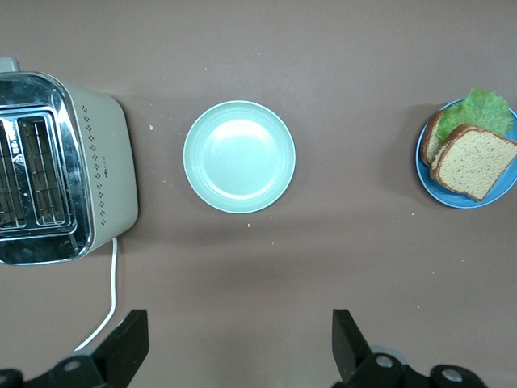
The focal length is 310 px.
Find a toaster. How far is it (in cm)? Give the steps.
Location: (69, 183)
Opposite edges: (69, 83), (69, 260)
Size in the image = 260 - 83 = 177 px
Real size ≈ 23.6 cm
Distance from the camera = focal length × real size / size in the image = 310 × 23.6 / 177 = 41.3 cm
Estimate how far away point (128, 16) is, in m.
0.540
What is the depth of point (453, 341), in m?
0.637
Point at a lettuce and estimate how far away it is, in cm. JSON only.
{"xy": [483, 109], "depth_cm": 52.0}
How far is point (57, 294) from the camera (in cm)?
61.8
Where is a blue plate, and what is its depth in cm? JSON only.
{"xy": [455, 200], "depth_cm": 57.6}
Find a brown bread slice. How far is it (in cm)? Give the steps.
Location: (474, 155)
Opposite edges: (456, 191), (490, 130)
Size in the image = √((490 - 456)² + (191 - 130)²) = 70 px
Real size ≈ 10.9 cm
Distance from the camera = focal length × real size / size in the image = 310 × 10.9 / 70 = 48.3 cm
